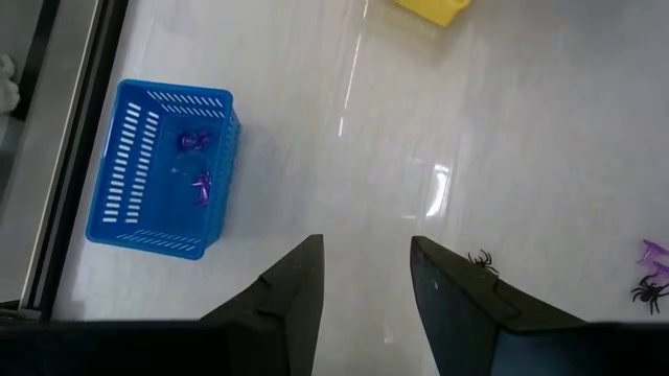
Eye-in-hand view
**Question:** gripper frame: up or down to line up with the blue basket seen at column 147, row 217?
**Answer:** down

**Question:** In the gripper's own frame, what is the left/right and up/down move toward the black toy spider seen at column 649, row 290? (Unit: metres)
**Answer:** 0.273 m right / 0.133 m down

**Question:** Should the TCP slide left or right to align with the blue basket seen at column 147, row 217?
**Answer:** left

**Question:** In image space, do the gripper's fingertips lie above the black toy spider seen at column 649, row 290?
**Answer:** yes

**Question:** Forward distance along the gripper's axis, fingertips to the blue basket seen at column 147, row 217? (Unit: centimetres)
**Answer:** 22.2 cm

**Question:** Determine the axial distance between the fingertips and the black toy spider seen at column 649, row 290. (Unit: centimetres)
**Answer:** 16.0 cm

